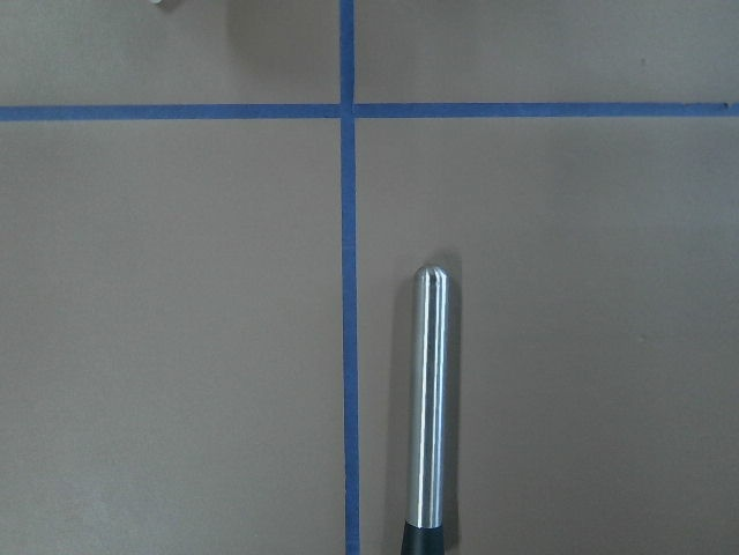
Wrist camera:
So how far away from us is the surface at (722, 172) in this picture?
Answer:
376 millimeters
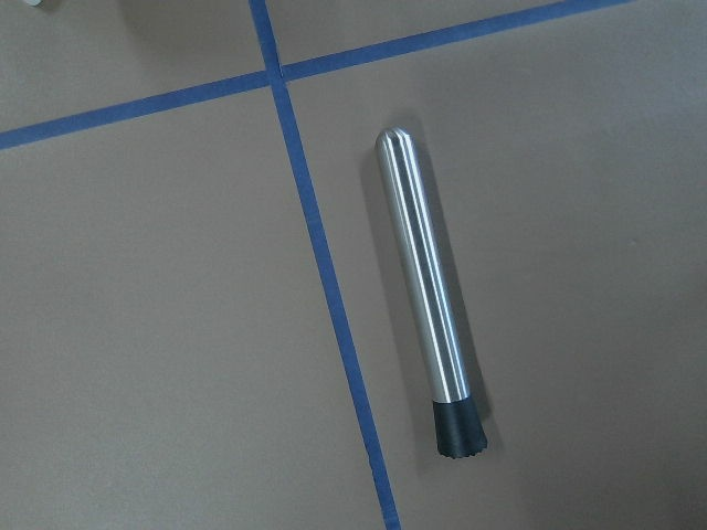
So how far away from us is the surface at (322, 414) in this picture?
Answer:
337 millimeters
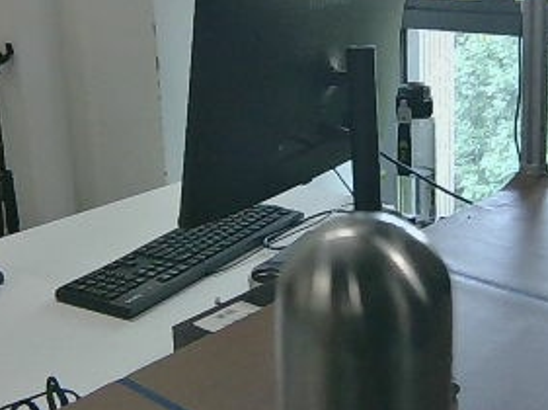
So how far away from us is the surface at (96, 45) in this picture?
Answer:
2559 millimeters
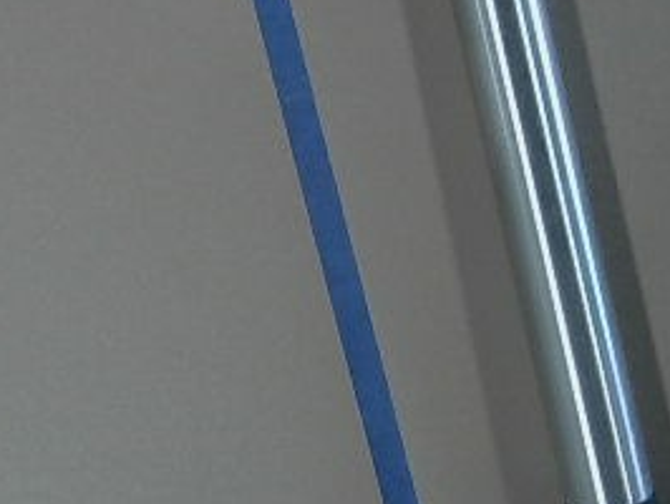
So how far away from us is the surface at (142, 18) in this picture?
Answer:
324 millimeters
